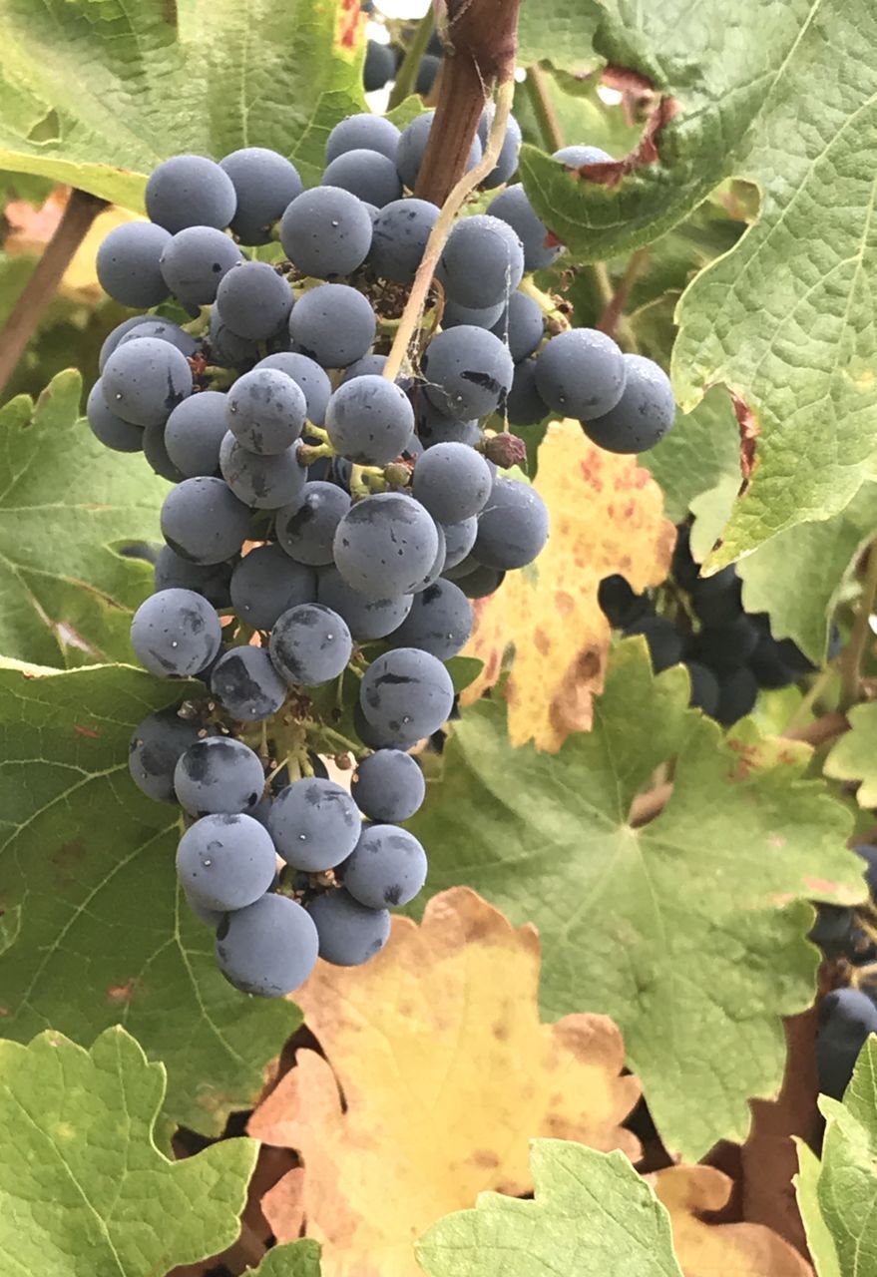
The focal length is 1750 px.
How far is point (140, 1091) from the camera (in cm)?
23.5
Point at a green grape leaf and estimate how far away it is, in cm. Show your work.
Location: (653, 884)
Opposite edges: (499, 703), (782, 1061)
Span in pixels = sqrt((782 - 499)**2 + (1061 - 703)**2) = 456 px
Physical span ~ 7.8 cm
Distance = focal length * physical span / span in pixels = 1750 * 7.8 / 456 = 29.9 cm
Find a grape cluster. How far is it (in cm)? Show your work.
Location: (323, 511)
Opposite edges: (278, 990), (368, 115)
Span in pixels = sqrt((368 - 278)**2 + (990 - 115)**2) = 880 px
Physical span ~ 11.0 cm
Distance = focal length * physical span / span in pixels = 1750 * 11.0 / 880 = 21.9 cm
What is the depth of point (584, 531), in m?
0.308
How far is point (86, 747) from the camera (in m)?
0.241
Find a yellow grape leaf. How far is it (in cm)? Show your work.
Location: (567, 588)
Opposite edges: (516, 743), (613, 455)
Span in pixels = sqrt((613 - 516)**2 + (743 - 455)**2) = 304 px
Physical span ~ 5.3 cm
Distance = focal length * physical span / span in pixels = 1750 * 5.3 / 304 = 30.5 cm
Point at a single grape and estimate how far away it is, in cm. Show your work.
Location: (386, 546)
Opposite edges: (356, 589), (415, 501)
Span in pixels = sqrt((415 - 356)**2 + (589 - 501)**2) = 106 px
Physical span ~ 1.2 cm
Distance = focal length * physical span / span in pixels = 1750 * 1.2 / 106 = 19.8 cm
